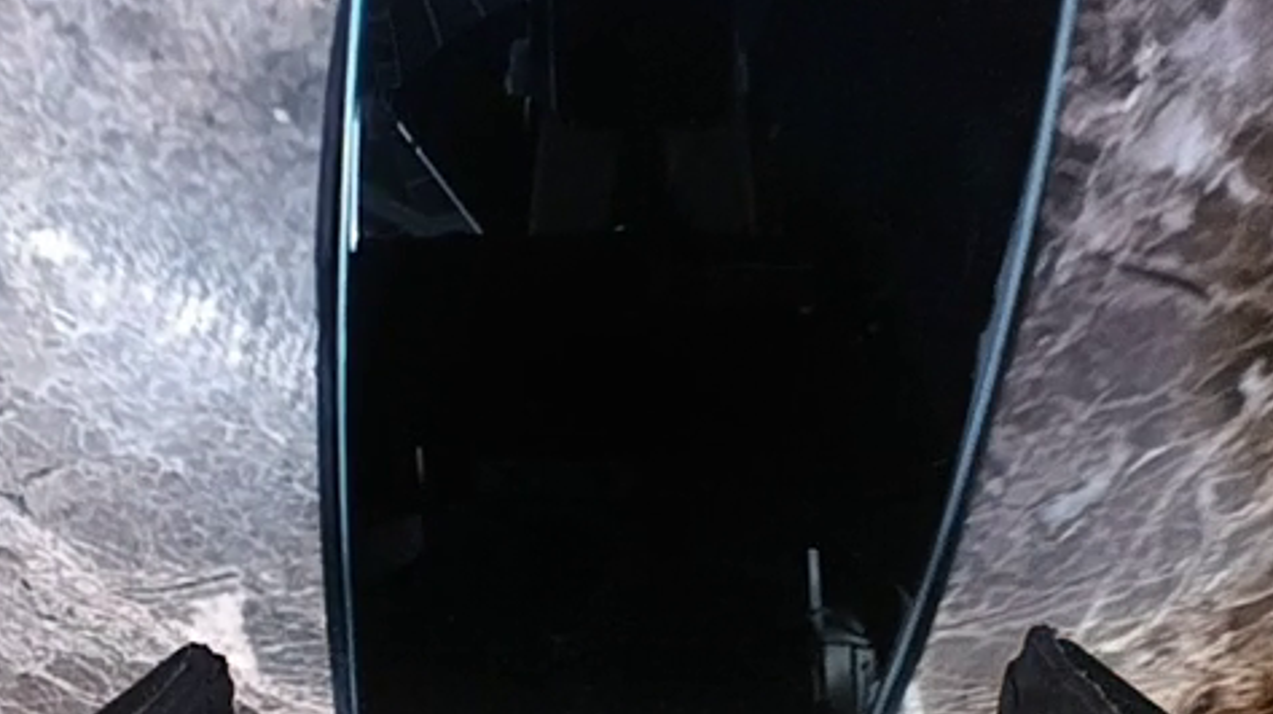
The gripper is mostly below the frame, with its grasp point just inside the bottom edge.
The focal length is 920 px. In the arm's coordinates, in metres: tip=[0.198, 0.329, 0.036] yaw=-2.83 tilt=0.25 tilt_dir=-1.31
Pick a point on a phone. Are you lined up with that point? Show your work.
Phone: pixel (688, 269)
Spot straight below the gripper: (625, 645)
Gap right in the picture ≈ 0.007 m
Gap up in the picture ≈ 0.048 m
Picture right, in the arm's axes = (cos(yaw), sin(yaw)) = (cos(-2.83), sin(-2.83)) = (-0.952, -0.307)
Picture up, in the arm's axes = (-sin(yaw), cos(yaw)) = (0.307, -0.952)
Move = gap right × picture right + gap up × picture up = 0.007 × (-0.952, -0.307) + 0.048 × (0.307, -0.952) = (0.008, -0.048) m
Target = tip + move = (0.198, 0.329) + (0.008, -0.048) = (0.206, 0.281) m
Length of the move = √(0.008² + (-0.048)²) = 0.049 m
Lined up (within 0.02 m)? 0.049 ≥ 0.02, so no
